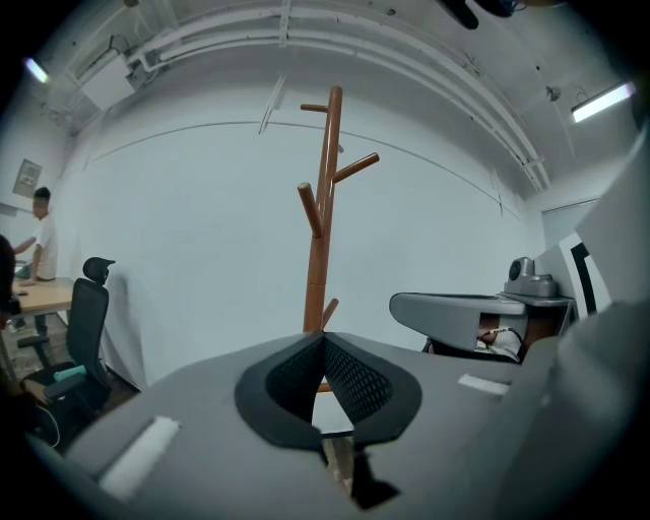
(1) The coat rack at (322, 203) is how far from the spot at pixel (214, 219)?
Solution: Approximately 75.7 cm.
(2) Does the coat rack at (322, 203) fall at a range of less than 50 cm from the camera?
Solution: Yes.
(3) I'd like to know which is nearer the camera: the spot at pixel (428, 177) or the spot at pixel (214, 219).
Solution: The spot at pixel (214, 219).
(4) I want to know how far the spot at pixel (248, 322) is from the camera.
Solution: Approximately 71.0 cm.
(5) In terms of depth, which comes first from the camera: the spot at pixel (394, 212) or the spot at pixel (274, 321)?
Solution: The spot at pixel (274, 321).
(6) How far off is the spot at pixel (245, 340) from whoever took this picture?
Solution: Approximately 70.1 cm.
